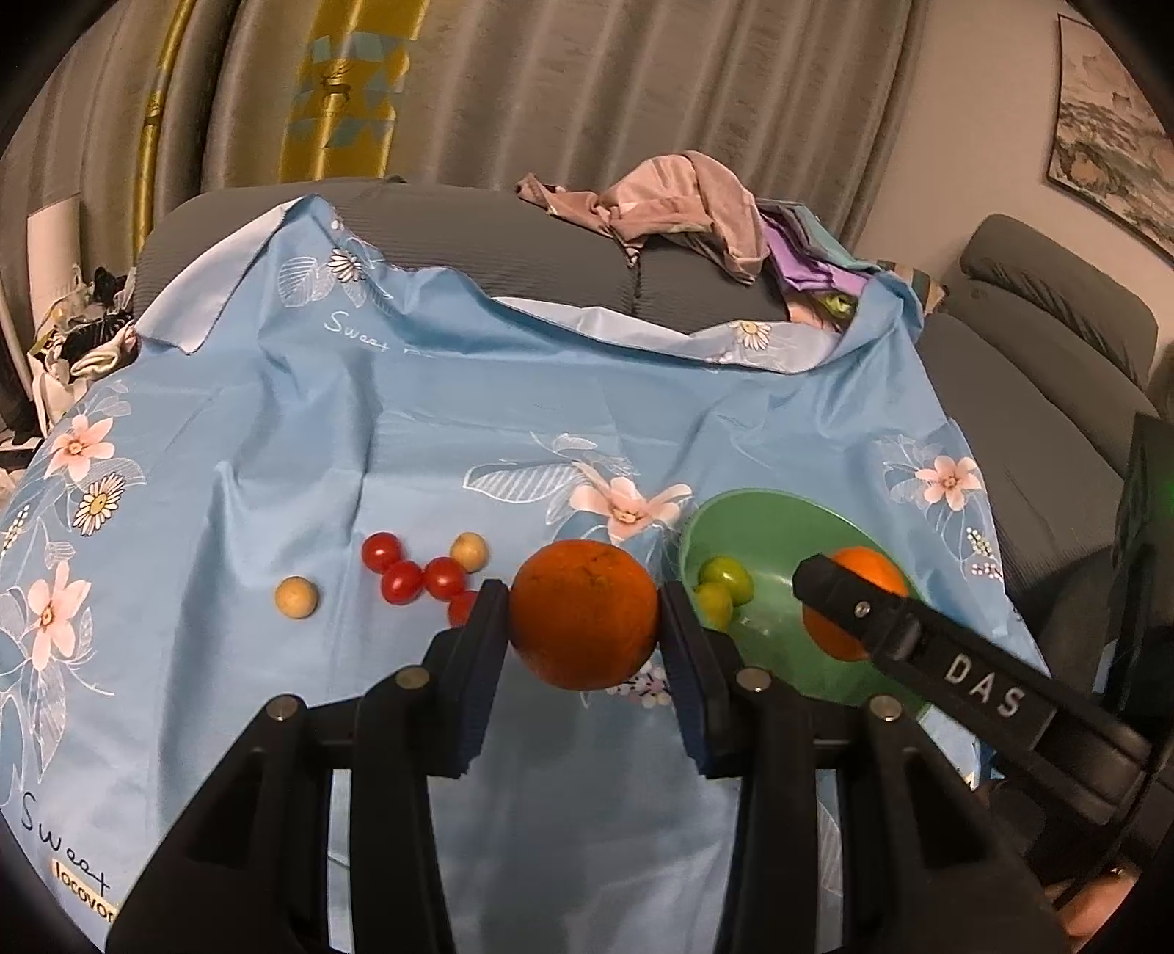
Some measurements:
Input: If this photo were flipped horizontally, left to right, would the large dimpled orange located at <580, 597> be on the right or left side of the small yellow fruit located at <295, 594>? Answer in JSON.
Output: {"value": "left"}
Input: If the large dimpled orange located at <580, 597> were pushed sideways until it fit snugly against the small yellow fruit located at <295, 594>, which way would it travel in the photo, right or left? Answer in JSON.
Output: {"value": "left"}
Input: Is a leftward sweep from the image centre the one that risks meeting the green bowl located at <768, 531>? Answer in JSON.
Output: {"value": "no"}
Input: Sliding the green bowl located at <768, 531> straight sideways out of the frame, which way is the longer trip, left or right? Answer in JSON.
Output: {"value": "left"}
